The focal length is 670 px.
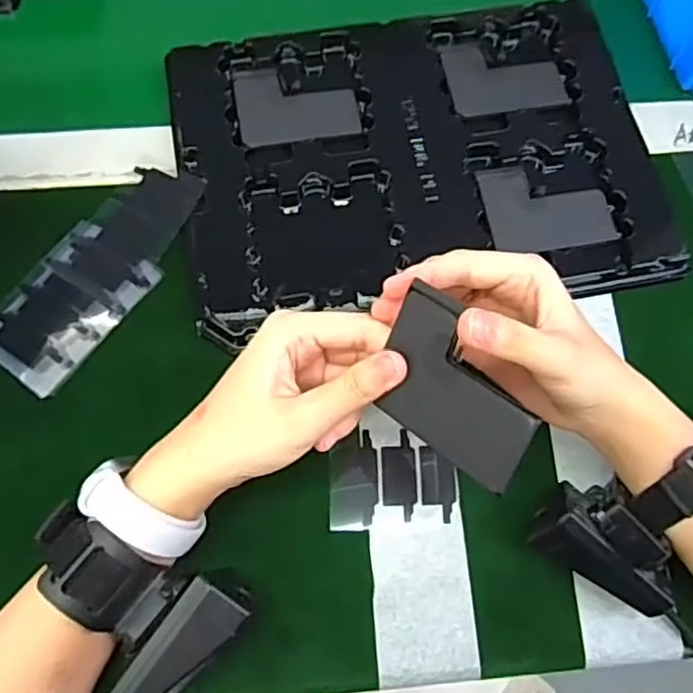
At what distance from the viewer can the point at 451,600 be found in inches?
13.97

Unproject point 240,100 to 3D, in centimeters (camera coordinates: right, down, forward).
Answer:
(-7.0, -16.2, 44.1)

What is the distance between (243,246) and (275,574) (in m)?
0.185

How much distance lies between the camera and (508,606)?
0.353 meters

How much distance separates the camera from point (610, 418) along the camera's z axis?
31.6 centimetres

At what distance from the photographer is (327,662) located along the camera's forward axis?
34.4cm

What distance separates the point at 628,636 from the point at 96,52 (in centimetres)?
63.2

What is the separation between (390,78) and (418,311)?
22.2 centimetres

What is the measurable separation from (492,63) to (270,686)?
0.407 metres

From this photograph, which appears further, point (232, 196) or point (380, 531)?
point (232, 196)

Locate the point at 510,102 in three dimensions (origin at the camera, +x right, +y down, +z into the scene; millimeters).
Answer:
(109, -161, 439)

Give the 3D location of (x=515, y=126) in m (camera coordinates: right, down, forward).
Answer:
(0.109, -0.142, 0.428)

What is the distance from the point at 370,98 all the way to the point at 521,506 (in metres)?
0.272

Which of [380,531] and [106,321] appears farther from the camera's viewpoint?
[106,321]

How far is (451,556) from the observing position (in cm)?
36.2

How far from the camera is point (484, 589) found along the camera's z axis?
35.6 centimetres

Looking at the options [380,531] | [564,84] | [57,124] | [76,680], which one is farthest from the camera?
[57,124]

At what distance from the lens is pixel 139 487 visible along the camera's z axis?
0.996 feet

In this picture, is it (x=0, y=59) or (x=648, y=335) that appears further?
(x=0, y=59)

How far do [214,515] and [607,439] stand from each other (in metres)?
0.203

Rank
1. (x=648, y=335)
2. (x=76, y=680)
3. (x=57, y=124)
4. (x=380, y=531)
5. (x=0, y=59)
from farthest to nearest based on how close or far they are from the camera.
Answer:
(x=57, y=124), (x=0, y=59), (x=648, y=335), (x=380, y=531), (x=76, y=680)

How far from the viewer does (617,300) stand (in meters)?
0.412

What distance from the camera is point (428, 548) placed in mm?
363
